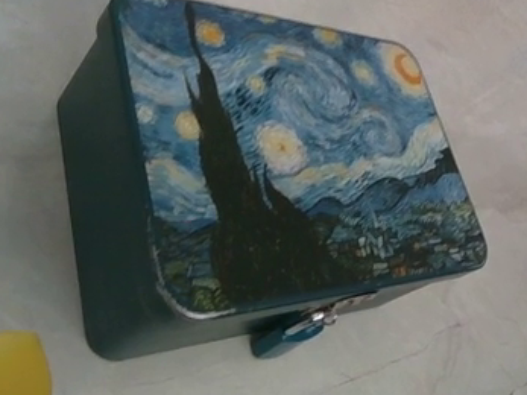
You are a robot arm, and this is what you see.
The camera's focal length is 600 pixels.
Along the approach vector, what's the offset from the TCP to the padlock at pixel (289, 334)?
About 126 mm.
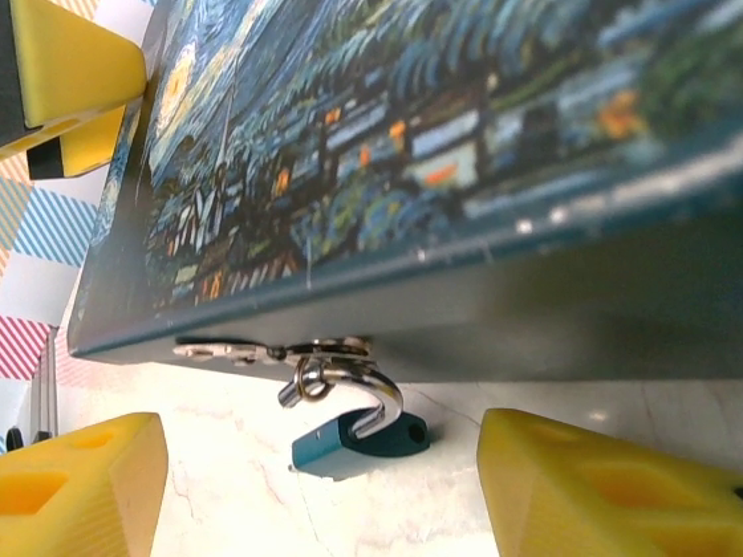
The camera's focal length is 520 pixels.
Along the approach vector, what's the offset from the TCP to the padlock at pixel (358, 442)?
About 13 mm.
